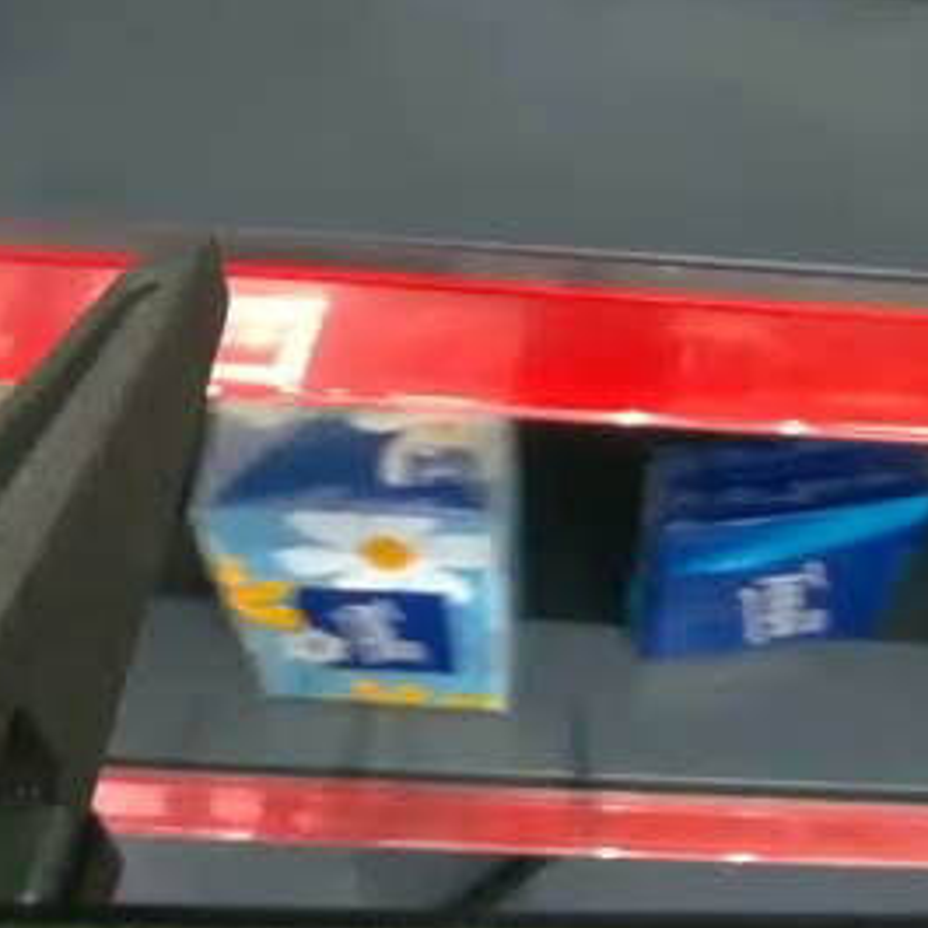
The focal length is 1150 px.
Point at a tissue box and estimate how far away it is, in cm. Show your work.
Location: (351, 506)
Edges: (206, 547), (510, 565)
Size in the image = √((510 - 206)² + (565 - 547)²) = 305 px
Actual size ≈ 13.9 cm
Distance from the camera = focal length × actual size / size in the image = 1150 × 13.9 / 305 = 52.4 cm
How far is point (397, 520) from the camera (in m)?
0.504
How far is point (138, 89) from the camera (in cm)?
35.2
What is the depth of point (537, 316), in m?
0.306
